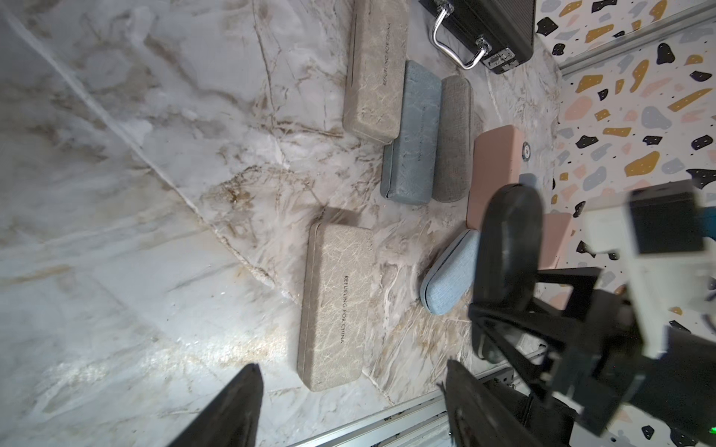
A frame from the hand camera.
Query: How far off is the grey-brown case at (x=341, y=258) from whoever took this picture (cm)? Leave out the unit.
Result: 25.8
Query: How far is the black case at (x=501, y=21) from me, looking through this camera (cm)? Leave out the unit.
Result: 36.9
Query: gripper aperture needed for the grey-brown case at (x=341, y=258) (cm)? Leave out the unit.
Result: 7.0
Query: Quick one: depth of the light blue case at (x=448, y=280) (cm)? Leave out the unit.
Result: 36.0
